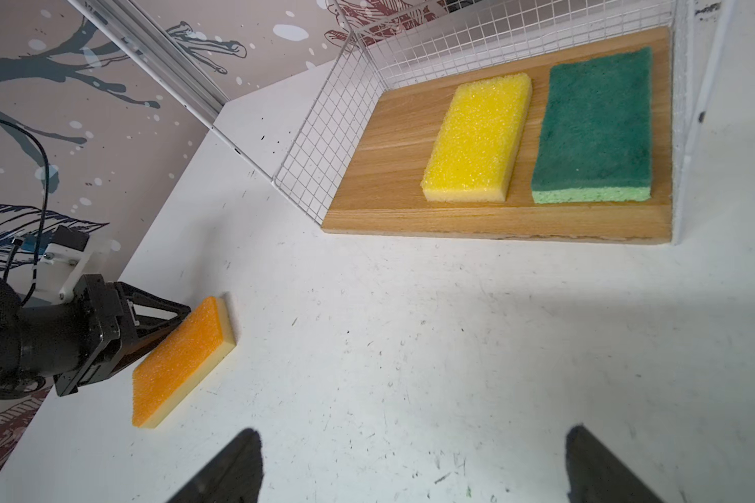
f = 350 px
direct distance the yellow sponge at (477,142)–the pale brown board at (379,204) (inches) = 4
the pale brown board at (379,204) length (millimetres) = 286
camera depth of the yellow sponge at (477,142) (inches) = 11
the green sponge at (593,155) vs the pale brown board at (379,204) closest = green sponge
